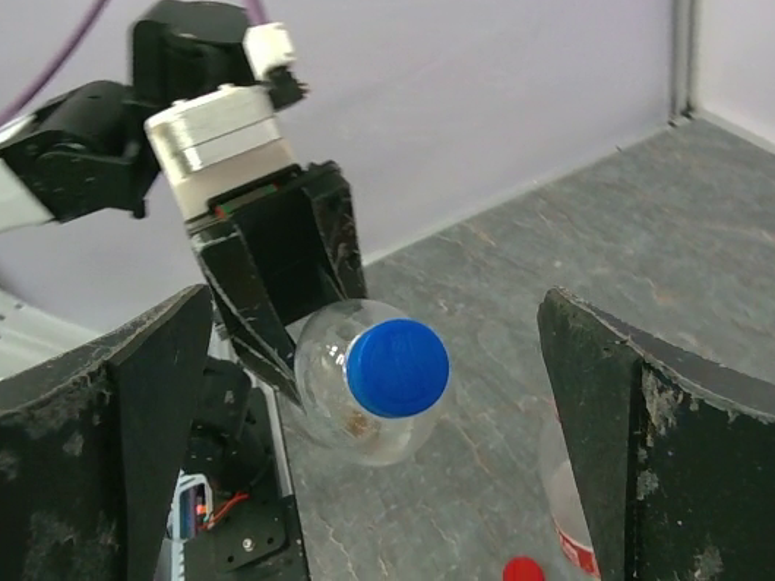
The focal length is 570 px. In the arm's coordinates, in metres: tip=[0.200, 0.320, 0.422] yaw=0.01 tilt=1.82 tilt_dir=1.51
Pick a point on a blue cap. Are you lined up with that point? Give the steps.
Blue cap: pixel (399, 360)
Going straight down, the gripper lands at: (413, 397)
Offset right in the picture ≈ -0.002 m
Offset up in the picture ≈ 0.009 m
Picture right, in the arm's axes = (cos(yaw), sin(yaw)) = (cos(0.01), sin(0.01)) = (1.000, 0.010)
Picture up, in the arm's axes = (-sin(yaw), cos(yaw)) = (-0.010, 1.000)
Move = offset right · picture right + offset up · picture up = -0.002 · (1.000, 0.010) + 0.009 · (-0.010, 1.000) = (-0.002, 0.009) m
Goal = tip + move = (0.200, 0.320) + (-0.002, 0.009) = (0.198, 0.329) m
Distance to move = √((-0.002)² + 0.009²) = 0.009 m
Lined up (within 0.02 m)? 0.009 < 0.02, so yes
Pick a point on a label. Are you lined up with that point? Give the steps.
Label: pixel (578, 552)
Going straight down, the gripper lands at: (413, 397)
Offset right in the picture ≈ 0.047 m
Offset up in the picture ≈ 0.072 m, ignoring height (the point only appears below the landing spot because of the viewpoint)
Picture right, in the arm's axes = (cos(yaw), sin(yaw)) = (cos(0.01), sin(0.01)) = (1.000, 0.010)
Picture up, in the arm's axes = (-sin(yaw), cos(yaw)) = (-0.010, 1.000)
Move = offset right · picture right + offset up · picture up = 0.047 · (1.000, 0.010) + 0.072 · (-0.010, 1.000) = (0.046, 0.072) m
Goal = tip + move = (0.200, 0.320) + (0.046, 0.072) = (0.246, 0.392) m
Distance to move = √(0.046² + 0.072²) = 0.085 m
Lined up (within 0.02 m)? 0.085 ≥ 0.02, so no
